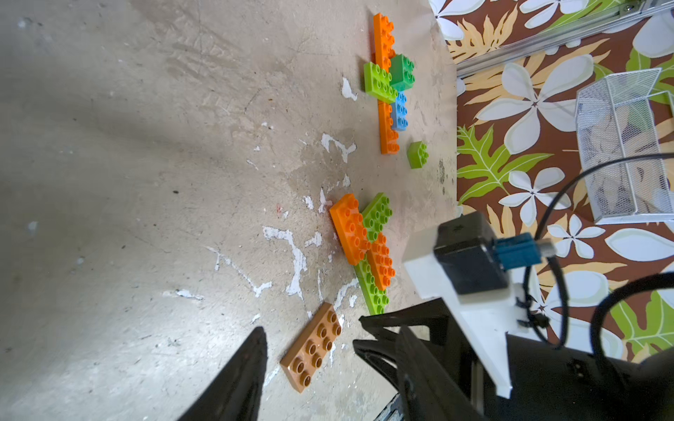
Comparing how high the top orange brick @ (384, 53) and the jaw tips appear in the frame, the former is higher.
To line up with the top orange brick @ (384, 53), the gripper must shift right.
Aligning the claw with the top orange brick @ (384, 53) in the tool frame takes 6.5 cm to the right and 11.6 cm up.
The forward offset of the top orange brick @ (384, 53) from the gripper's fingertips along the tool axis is 28.7 cm.
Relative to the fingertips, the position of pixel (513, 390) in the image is lower.
